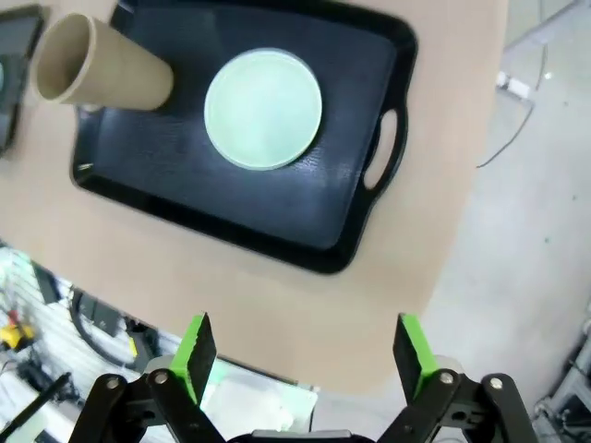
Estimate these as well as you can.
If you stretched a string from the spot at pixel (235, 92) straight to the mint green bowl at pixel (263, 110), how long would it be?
34 mm
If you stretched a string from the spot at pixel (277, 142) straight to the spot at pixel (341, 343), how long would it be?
252 mm
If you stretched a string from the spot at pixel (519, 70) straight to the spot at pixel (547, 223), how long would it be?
665 mm
